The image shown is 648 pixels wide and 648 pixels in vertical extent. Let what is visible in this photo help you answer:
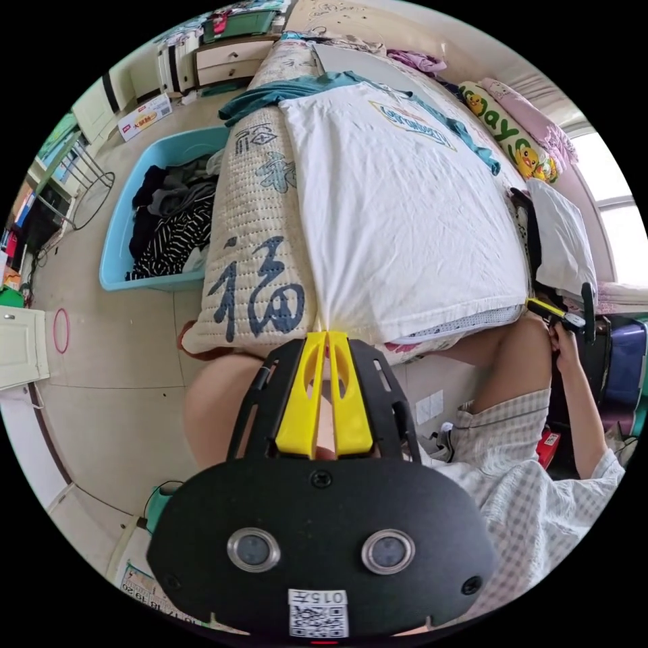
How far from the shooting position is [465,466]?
25.8 cm

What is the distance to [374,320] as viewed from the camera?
186mm

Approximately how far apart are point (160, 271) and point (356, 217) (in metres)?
0.56

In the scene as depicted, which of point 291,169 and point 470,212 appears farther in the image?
point 470,212

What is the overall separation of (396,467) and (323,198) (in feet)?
0.74

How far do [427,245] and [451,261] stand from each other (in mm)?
48

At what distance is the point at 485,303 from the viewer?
24.2 centimetres

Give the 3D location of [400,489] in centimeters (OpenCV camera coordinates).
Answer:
(2.2, 4.6, 4.1)

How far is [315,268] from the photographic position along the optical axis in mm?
166

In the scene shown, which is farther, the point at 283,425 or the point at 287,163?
the point at 287,163

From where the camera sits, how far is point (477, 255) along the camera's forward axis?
23.6 centimetres

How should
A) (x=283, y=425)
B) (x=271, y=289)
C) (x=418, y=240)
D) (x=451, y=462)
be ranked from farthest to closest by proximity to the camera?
(x=451, y=462)
(x=418, y=240)
(x=271, y=289)
(x=283, y=425)

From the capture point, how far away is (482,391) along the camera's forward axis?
0.35 meters

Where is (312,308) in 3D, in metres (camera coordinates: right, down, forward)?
(-0.013, -0.022, 0.178)

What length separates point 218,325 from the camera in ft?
0.57

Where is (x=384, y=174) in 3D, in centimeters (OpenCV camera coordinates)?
(7.9, -21.0, 19.6)

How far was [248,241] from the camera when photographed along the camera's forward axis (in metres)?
0.17

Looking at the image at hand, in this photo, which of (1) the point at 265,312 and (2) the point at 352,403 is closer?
(2) the point at 352,403

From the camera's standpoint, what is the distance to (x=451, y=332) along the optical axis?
0.26m

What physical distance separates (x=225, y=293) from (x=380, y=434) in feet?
0.57

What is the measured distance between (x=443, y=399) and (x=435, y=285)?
90.6 centimetres

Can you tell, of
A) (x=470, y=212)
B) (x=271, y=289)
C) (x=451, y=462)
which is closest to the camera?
(x=271, y=289)

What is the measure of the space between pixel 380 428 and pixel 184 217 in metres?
0.66
